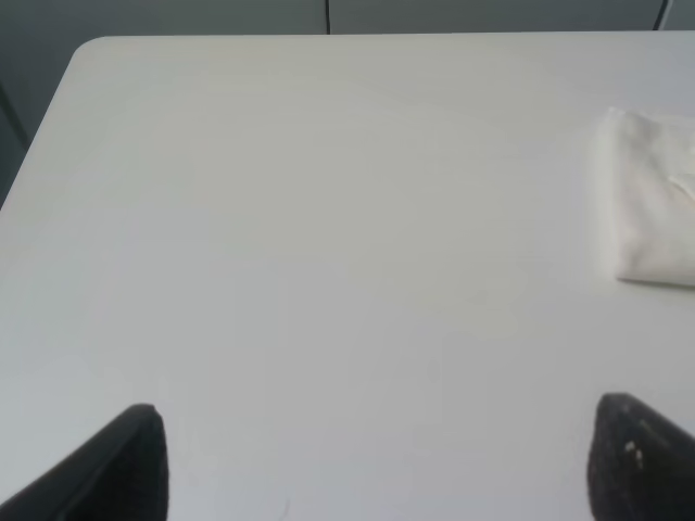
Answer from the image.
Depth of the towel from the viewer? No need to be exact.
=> 48 cm
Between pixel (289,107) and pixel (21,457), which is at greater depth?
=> pixel (289,107)
